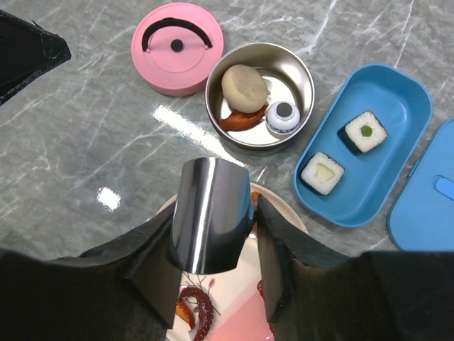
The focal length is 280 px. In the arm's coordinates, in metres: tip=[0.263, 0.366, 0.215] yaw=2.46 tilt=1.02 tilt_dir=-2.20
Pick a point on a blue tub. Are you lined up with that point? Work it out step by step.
Blue tub: pixel (377, 88)
Going straight down, the gripper lands at: (222, 203)
Error right in the image ≈ 0.173 m
Error up in the image ≈ 0.150 m
Image right, in the arm's axes = (cos(yaw), sin(yaw)) = (cos(2.46), sin(2.46)) = (-0.777, 0.630)
Image up, in the arm's axes = (-sin(yaw), cos(yaw)) = (-0.630, -0.777)
Move = error right * image right + error up * image up = 0.173 * (-0.777, 0.630) + 0.150 * (-0.630, -0.777) = (-0.229, -0.008) m
New position = tip + move = (0.263, 0.366) + (-0.229, -0.008) = (0.034, 0.358) m
Length of the move = sqrt((-0.229)^2 + (-0.008)^2) = 0.229 m
Lined up (within 0.02 m)? 0.229 >= 0.02, so no
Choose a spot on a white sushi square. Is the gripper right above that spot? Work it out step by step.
White sushi square: pixel (322, 173)
Going straight down, the gripper lands at: (222, 203)
Error right in the image ≈ 0.094 m
Error up in the image ≈ 0.039 m
Image right, in the arm's axes = (cos(yaw), sin(yaw)) = (cos(2.46), sin(2.46)) = (-0.777, 0.630)
Image up, in the arm's axes = (-sin(yaw), cos(yaw)) = (-0.630, -0.777)
Move = error right * image right + error up * image up = 0.094 * (-0.777, 0.630) + 0.039 * (-0.630, -0.777) = (-0.098, 0.029) m
New position = tip + move = (0.263, 0.366) + (-0.098, 0.029) = (0.165, 0.395) m
Length of the move = sqrt((-0.098)^2 + 0.029^2) = 0.102 m
Lined up (within 0.02 m)? 0.102 >= 0.02, so no
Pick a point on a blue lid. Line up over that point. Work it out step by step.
Blue lid: pixel (421, 213)
Going straight down, the gripper lands at: (222, 203)
Error right in the image ≈ 0.216 m
Error up in the image ≈ -0.006 m
Image right, in the arm's axes = (cos(yaw), sin(yaw)) = (cos(2.46), sin(2.46)) = (-0.777, 0.630)
Image up, in the arm's axes = (-sin(yaw), cos(yaw)) = (-0.630, -0.777)
Move = error right * image right + error up * image up = 0.216 * (-0.777, 0.630) + (-0.006) * (-0.630, -0.777) = (-0.164, 0.141) m
New position = tip + move = (0.263, 0.366) + (-0.164, 0.141) = (0.099, 0.507) m
Length of the move = sqrt((-0.164)^2 + 0.141^2) = 0.216 m
Lined up already (within 0.02 m)? 0.216 >= 0.02, so no
